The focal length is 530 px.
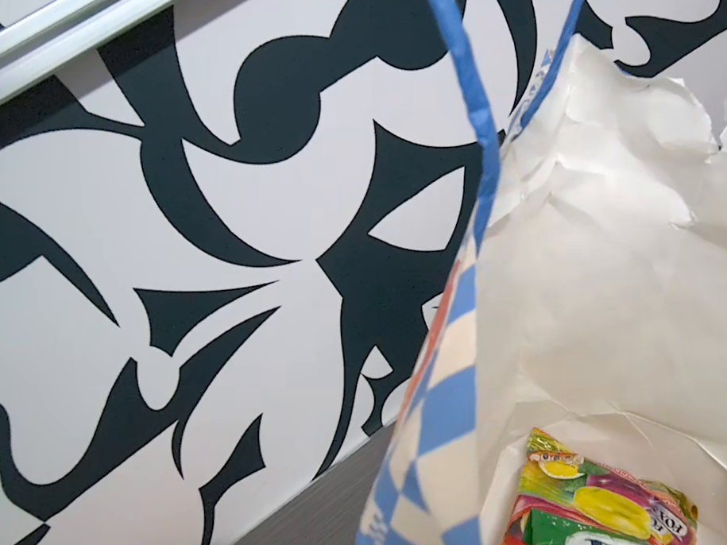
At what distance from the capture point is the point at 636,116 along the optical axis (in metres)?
0.198

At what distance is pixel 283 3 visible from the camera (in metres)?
0.491

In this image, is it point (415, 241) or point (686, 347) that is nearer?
point (686, 347)

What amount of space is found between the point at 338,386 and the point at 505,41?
1.231 feet

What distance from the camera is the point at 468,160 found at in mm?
561

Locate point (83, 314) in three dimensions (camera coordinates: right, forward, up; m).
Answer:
(-0.222, 0.527, -0.038)

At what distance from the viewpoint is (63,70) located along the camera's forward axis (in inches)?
18.10

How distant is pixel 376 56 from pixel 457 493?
48.4cm

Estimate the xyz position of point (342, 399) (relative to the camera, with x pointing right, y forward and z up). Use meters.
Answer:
(-0.018, 0.601, -0.131)

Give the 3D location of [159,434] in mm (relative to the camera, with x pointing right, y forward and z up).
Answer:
(-185, 569, -149)

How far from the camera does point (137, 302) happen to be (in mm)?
534

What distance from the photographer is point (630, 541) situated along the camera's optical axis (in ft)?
0.876

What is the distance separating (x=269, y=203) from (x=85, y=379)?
0.703 ft

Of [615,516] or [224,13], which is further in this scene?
[224,13]

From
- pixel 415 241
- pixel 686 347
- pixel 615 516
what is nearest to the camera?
pixel 686 347

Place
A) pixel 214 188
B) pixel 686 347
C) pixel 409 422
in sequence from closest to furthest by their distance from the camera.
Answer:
pixel 409 422
pixel 686 347
pixel 214 188

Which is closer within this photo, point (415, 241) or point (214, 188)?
point (214, 188)

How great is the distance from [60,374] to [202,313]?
0.388 ft

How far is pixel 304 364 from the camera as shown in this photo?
0.583 meters

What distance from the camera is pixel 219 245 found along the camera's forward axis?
534 millimetres

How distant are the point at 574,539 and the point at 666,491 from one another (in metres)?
0.080

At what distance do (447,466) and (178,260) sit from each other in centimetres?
47.8

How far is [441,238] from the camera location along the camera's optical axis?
57.7cm
